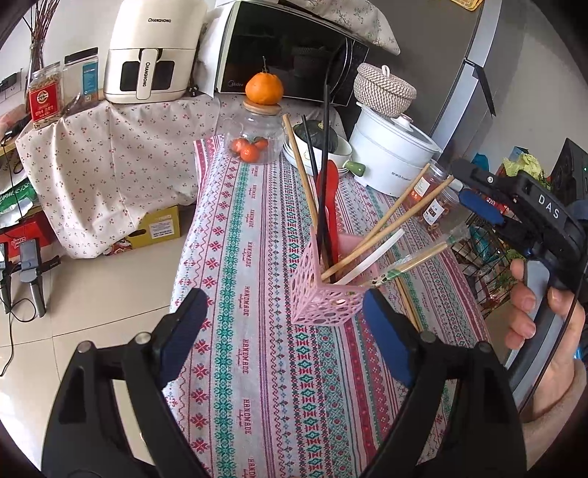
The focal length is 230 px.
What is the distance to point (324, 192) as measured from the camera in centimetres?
20.2

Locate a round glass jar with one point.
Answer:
(257, 139)

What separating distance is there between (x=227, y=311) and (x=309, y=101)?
0.641 m

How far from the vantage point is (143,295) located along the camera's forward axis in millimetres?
502

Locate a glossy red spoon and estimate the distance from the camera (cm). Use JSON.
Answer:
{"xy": [331, 206], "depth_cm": 22.2}

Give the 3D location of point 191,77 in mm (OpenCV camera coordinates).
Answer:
(-238, -396, 446)

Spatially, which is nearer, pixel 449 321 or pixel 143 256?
pixel 449 321

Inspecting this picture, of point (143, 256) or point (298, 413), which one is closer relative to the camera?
point (298, 413)

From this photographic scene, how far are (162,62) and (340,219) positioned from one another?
0.519m

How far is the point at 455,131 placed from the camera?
0.524 meters

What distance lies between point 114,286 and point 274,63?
0.718 meters

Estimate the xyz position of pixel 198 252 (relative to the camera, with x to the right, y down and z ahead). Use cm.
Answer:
(-11.5, 2.8, 28.9)

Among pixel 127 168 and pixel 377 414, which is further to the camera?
pixel 127 168

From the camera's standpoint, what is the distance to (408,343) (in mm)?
64

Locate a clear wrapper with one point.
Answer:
[415, 257]

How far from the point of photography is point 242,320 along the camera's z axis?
0.798 feet

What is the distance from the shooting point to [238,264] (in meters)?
0.295

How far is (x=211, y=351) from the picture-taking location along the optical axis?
0.680 ft

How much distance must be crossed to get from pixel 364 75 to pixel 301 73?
0.572 ft

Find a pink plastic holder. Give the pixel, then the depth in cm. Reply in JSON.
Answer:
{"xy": [323, 294], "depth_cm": 20.3}

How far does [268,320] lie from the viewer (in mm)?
253
